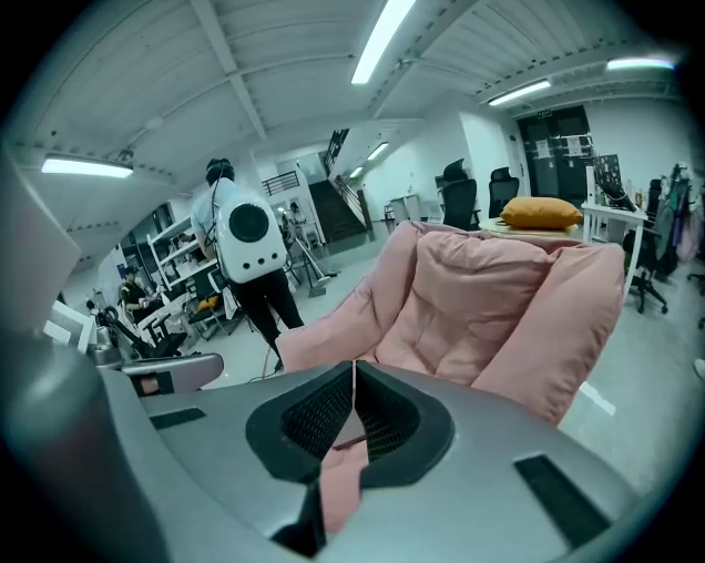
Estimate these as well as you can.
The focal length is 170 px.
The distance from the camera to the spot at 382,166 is 4114mm.
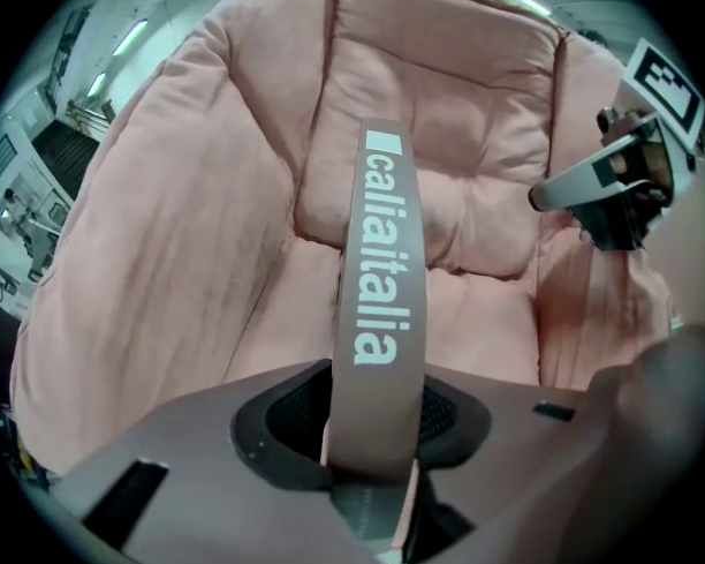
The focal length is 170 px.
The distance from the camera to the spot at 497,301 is 206mm.
